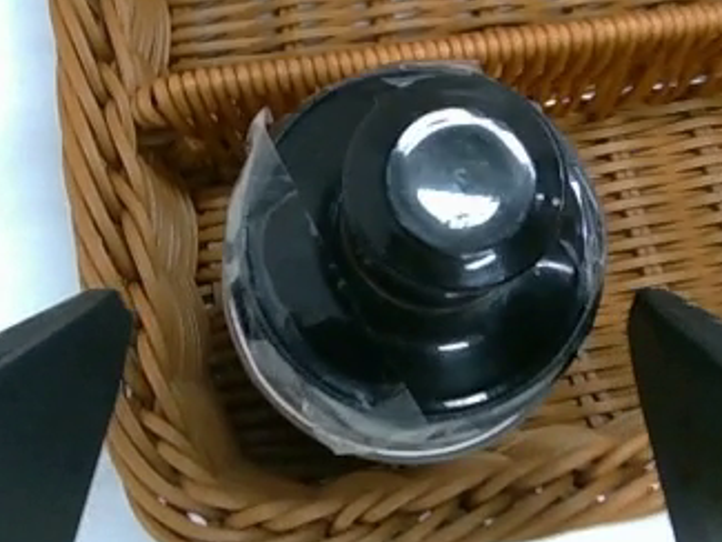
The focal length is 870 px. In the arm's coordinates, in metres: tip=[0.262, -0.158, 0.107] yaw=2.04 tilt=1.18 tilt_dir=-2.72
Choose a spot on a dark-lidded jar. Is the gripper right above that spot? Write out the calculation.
Dark-lidded jar: pixel (418, 258)
Spot straight below the gripper: (373, 310)
Offset right in the picture ≈ 0.002 m
Offset up in the picture ≈ -0.002 m
Picture right, in the arm's axes = (cos(yaw), sin(yaw)) = (cos(2.04), sin(2.04)) = (-0.452, 0.892)
Picture up, in the arm's axes = (-sin(yaw), cos(yaw)) = (-0.892, -0.452)
Move = offset right × picture right + offset up × picture up = 0.002 × (-0.452, 0.892) + (-0.002) × (-0.892, -0.452) = (0.001, 0.003) m
Goal = tip + move = (0.262, -0.158) + (0.001, 0.003) = (0.263, -0.155) m
Distance to move = √(0.001² + 0.003²) = 0.003 m
Lined up (within 0.02 m)? 0.003 < 0.02, so yes
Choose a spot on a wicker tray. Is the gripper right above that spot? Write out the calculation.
Wicker tray: pixel (640, 25)
Spot straight below the gripper: (373, 310)
Offset right in the picture ≈ 0.064 m
Offset up in the picture ≈ 0.074 m
Picture right, in the arm's axes = (cos(yaw), sin(yaw)) = (cos(2.04), sin(2.04)) = (-0.452, 0.892)
Picture up, in the arm's axes = (-sin(yaw), cos(yaw)) = (-0.892, -0.452)
Move = offset right × picture right + offset up × picture up = 0.064 × (-0.452, 0.892) + 0.074 × (-0.892, -0.452) = (-0.095, 0.024) m
Goal = tip + move = (0.262, -0.158) + (-0.095, 0.024) = (0.167, -0.134) m
Distance to move = √((-0.095)² + 0.024²) = 0.098 m
Lined up (within 0.02 m)? 0.098 ≥ 0.02, so no
